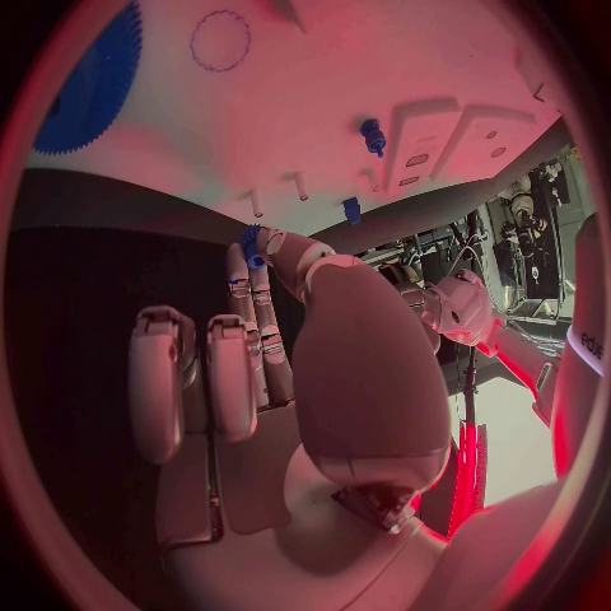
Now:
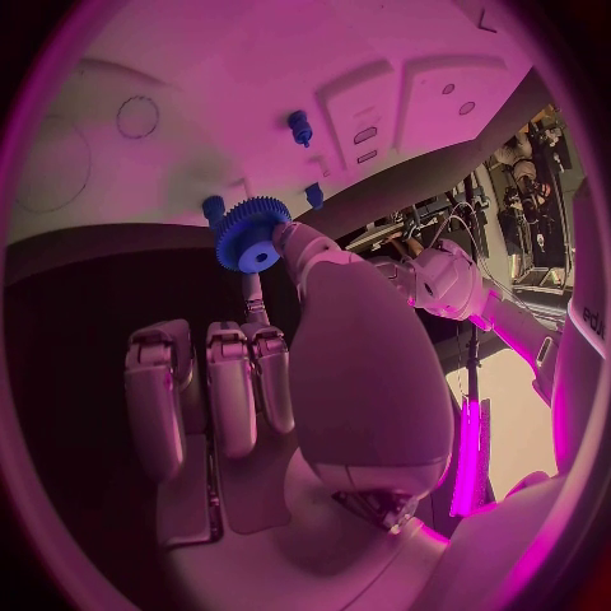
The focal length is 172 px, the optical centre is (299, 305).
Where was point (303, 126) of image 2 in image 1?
[379, 136]
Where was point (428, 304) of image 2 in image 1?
[450, 330]
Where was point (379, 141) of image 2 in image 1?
[424, 169]
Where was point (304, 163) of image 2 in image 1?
[355, 174]
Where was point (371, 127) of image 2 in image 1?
[424, 154]
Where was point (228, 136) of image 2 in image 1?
[307, 118]
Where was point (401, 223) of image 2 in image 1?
[401, 249]
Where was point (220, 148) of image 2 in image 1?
[294, 128]
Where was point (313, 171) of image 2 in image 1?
[361, 184]
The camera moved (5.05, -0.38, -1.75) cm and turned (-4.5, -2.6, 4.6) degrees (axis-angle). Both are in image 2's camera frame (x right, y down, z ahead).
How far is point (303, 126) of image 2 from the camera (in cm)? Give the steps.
In image 1: (379, 136)
Lens distortion: too large to triangulate
Estimated depth ≈ 10.0 cm
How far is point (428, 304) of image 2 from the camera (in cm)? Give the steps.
In image 1: (450, 330)
Lens distortion: too large to triangulate
Estimated depth ≈ 21.9 cm
